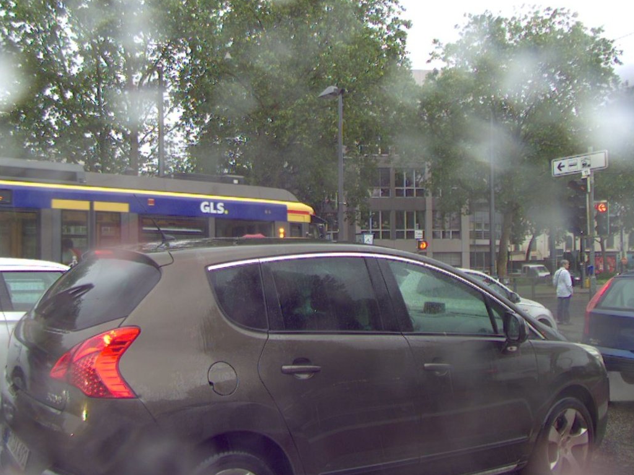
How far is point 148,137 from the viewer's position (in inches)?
1579

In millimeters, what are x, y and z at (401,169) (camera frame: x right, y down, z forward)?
(8029, -6450, 62327)

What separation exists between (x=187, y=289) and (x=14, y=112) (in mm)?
36289

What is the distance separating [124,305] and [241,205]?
1117cm

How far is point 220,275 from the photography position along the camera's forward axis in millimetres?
2946

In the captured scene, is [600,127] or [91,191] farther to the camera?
[600,127]

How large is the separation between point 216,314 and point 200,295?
114 mm

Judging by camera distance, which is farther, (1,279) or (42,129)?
(42,129)

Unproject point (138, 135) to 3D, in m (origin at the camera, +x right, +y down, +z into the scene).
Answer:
(-10.68, -5.91, 35.47)

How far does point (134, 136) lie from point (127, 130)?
1673 mm

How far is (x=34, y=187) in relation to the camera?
10.8 m

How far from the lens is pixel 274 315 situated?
289 centimetres

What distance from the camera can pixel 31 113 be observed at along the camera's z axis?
101ft

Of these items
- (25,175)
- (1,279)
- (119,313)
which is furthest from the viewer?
(25,175)

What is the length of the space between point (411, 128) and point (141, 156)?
2288 cm

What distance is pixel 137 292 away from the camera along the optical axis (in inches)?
99.9

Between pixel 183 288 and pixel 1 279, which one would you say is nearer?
pixel 183 288

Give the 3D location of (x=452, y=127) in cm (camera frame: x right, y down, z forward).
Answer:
(973, -773, 4691)

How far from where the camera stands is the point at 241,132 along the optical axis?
112 feet

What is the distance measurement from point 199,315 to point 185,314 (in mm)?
76

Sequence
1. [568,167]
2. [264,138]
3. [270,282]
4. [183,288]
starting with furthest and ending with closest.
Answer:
1. [264,138]
2. [568,167]
3. [270,282]
4. [183,288]

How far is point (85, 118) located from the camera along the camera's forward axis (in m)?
30.5

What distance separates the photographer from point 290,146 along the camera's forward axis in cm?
3237
